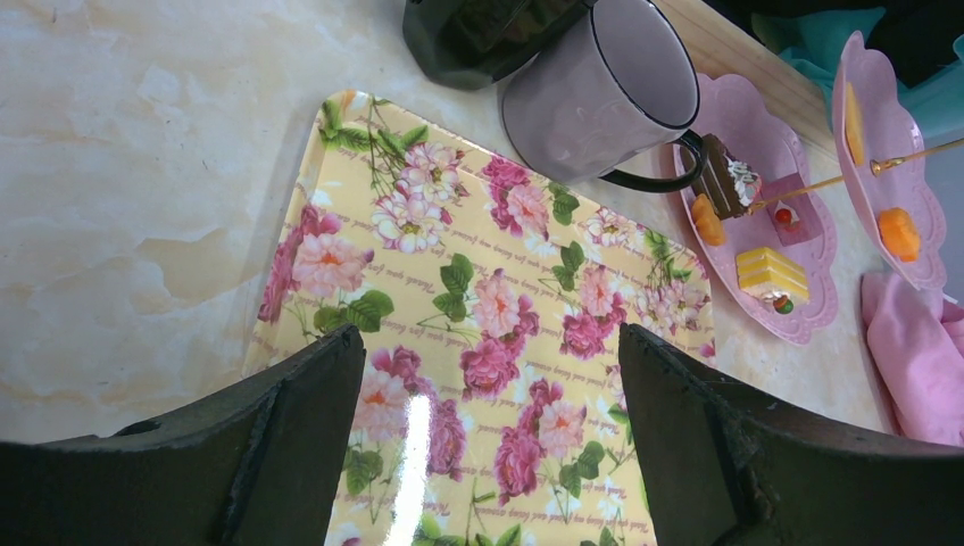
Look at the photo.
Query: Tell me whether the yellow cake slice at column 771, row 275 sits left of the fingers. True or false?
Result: False
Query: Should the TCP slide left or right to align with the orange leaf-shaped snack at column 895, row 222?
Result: right
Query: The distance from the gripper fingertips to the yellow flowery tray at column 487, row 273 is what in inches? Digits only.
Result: 4.9
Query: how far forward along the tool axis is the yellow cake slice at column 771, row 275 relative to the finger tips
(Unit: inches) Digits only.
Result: 6.8
